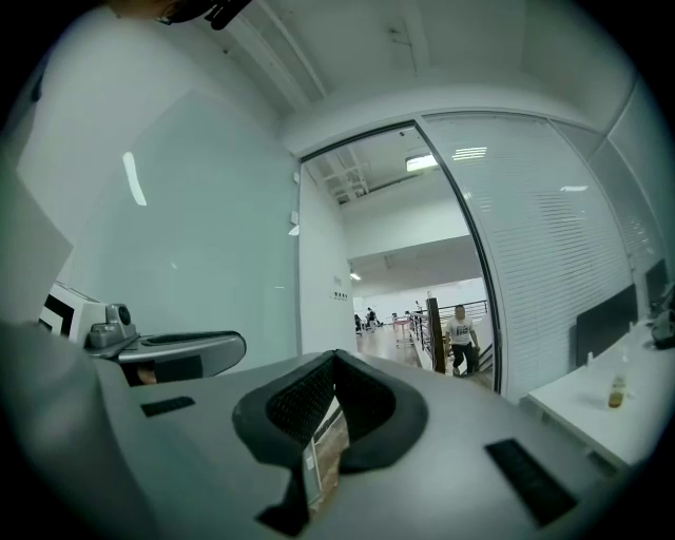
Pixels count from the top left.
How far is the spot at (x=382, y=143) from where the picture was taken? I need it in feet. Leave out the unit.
7
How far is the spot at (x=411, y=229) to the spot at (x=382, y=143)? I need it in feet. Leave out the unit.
5
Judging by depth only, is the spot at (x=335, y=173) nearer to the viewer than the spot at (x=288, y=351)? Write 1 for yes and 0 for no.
0
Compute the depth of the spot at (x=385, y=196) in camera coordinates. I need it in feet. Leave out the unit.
9
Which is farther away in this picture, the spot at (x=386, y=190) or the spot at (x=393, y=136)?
spot at (x=386, y=190)
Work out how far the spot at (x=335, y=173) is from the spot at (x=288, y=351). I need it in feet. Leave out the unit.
9
